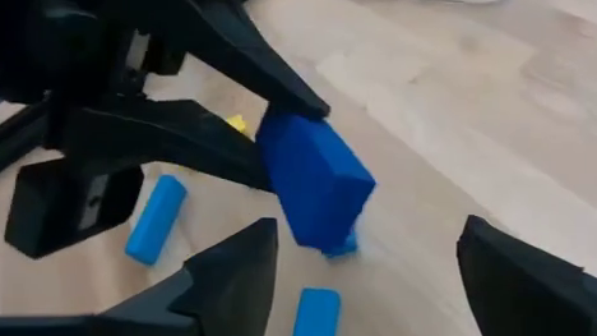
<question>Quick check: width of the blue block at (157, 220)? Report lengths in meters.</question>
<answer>0.028 m</answer>
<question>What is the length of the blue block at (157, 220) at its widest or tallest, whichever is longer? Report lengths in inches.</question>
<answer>3.0 in</answer>
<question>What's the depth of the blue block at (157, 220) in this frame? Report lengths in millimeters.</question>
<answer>354 mm</answer>
